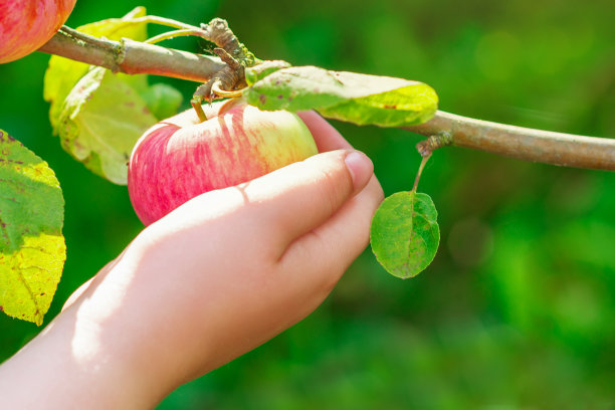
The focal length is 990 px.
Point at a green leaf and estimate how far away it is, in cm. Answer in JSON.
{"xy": [345, 96], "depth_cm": 29.3}
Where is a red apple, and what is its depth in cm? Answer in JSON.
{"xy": [212, 156], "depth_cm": 35.9}
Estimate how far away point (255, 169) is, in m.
0.36
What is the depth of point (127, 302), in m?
0.33
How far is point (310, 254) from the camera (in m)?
0.36
